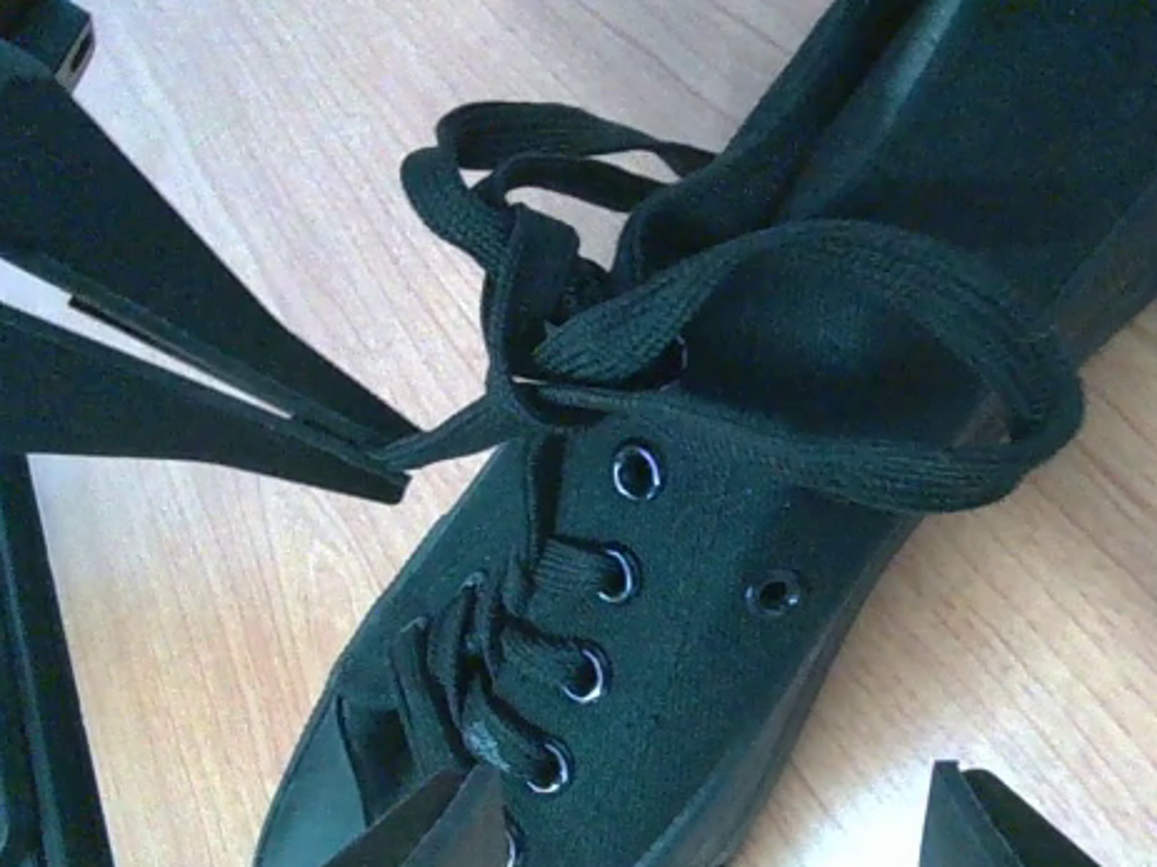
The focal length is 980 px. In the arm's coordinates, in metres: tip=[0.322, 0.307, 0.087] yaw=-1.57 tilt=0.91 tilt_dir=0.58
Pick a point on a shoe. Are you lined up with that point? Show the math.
Shoe: at (835, 331)
Where the gripper would land if lowered straight down: (992, 796)
Offset right in the image ≈ 0.003 m
Offset up in the image ≈ 0.059 m
Image right, in the arm's axes = (cos(yaw), sin(yaw)) = (cos(-1.57), sin(-1.57)) = (0.001, -1.000)
Image up, in the arm's axes = (-sin(yaw), cos(yaw)) = (1.000, 0.001)
Move = offset right * image right + offset up * image up = 0.003 * (0.001, -1.000) + 0.059 * (1.000, 0.001) = (0.059, -0.003) m
New position = tip + move = (0.322, 0.307) + (0.059, -0.003) = (0.381, 0.304) m
Length of the move = sqrt(0.059^2 + (-0.003)^2) = 0.059 m
Lined up (within 0.02 m)? 0.059 >= 0.02, so no
